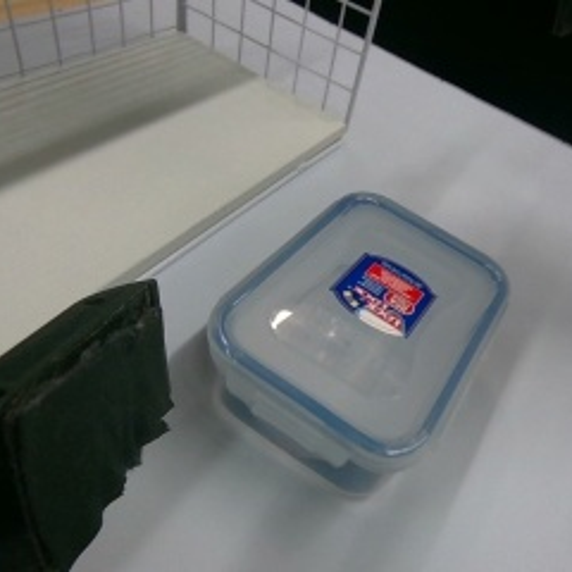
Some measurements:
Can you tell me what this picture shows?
A clear plastic container with a blue-edged lid and a red and blue sticker sits on a pale surface, next to a white rack with wire sides and a dark, ragged-edged gripper finger.
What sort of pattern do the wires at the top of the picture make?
A grid
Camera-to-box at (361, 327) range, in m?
around 0.199 m
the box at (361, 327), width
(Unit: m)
around 0.094 m
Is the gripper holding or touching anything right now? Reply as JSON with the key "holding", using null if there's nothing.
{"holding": null}
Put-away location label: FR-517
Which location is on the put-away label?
FR-517
